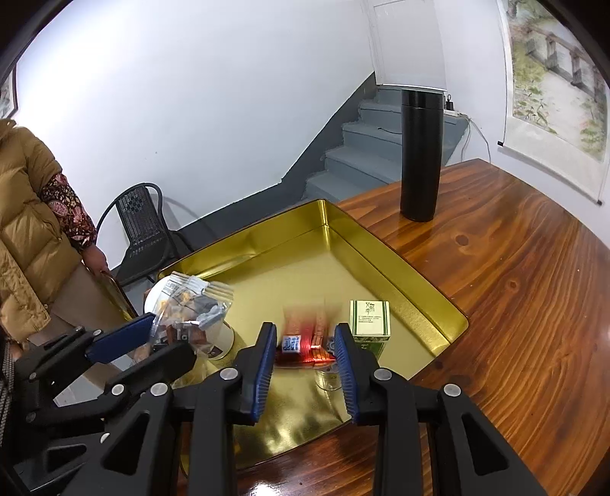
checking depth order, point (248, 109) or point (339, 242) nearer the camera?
Point (339, 242).
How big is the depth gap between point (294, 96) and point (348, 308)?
Approximately 1.120 metres.
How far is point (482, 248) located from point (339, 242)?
Approximately 0.231 metres.
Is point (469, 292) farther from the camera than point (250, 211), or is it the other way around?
Point (250, 211).
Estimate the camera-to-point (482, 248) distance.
Approximately 0.286 metres.
